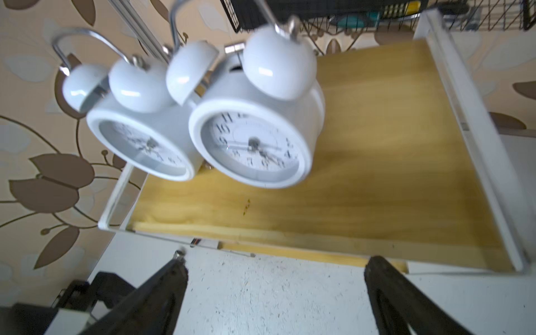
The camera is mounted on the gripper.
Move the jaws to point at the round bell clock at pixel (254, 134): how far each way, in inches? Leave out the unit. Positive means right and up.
[-0.5, 2.0]
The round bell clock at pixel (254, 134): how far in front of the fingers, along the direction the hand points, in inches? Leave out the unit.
2.1
